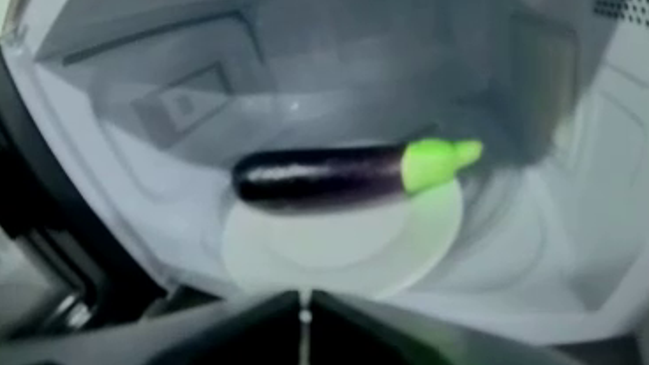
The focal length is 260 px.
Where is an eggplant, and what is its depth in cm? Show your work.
Pixel: (327, 177)
Endpoints: (356, 146), (360, 201)
Apparent size = sqrt((360 - 356)^2 + (201 - 146)^2) = 55 px
Physical size: about 3.2 cm
Depth = focal length * physical size / apparent size = 260 * 3.2 / 55 = 15.1 cm
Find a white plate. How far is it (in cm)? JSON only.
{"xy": [374, 249], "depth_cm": 14.2}
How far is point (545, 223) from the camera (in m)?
0.12
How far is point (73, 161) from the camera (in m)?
0.15
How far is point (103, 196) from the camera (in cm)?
16.7
